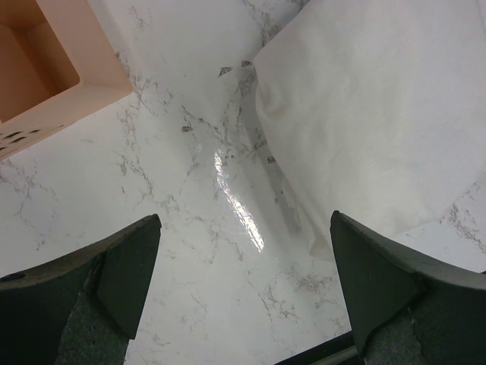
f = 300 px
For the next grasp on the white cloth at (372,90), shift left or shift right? Right
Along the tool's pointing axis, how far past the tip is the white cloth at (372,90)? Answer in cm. 11.0 centimetres
